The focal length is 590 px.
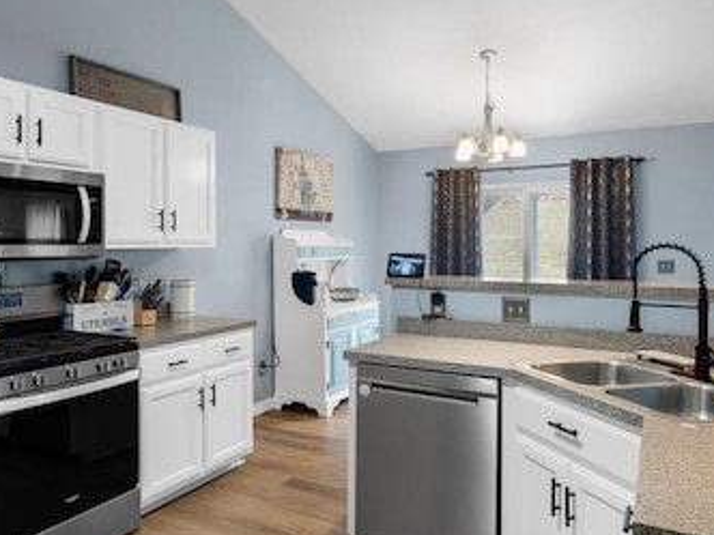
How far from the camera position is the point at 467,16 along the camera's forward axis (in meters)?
4.34

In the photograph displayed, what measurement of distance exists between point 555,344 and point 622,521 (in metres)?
0.97

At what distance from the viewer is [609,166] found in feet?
19.4

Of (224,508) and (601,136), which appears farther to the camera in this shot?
(601,136)

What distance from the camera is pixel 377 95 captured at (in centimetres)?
568

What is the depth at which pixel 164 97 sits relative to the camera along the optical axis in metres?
3.76

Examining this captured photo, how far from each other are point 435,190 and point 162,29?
12.2 ft

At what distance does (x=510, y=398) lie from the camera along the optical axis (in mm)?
2296

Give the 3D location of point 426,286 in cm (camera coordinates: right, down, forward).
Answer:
(33, 9, 299)

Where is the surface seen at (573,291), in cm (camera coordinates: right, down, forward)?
(93, 9, 269)

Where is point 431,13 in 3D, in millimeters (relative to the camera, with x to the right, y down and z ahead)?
(537, -1904, 4334)

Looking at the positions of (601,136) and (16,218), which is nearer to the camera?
(16,218)

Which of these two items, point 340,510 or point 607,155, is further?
point 607,155

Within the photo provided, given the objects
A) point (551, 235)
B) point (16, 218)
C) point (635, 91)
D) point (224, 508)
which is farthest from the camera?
point (551, 235)

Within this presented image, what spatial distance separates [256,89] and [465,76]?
1837mm

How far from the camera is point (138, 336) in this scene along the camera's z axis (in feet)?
9.83

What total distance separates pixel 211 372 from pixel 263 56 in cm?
284

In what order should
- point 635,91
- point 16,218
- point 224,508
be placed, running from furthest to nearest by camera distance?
point 635,91 → point 224,508 → point 16,218

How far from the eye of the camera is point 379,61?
5.07 m

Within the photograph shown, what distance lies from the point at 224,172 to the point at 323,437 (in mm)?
2063

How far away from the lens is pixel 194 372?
10.3 feet

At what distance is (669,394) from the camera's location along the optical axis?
2.13 meters

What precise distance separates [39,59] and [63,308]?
4.49 ft
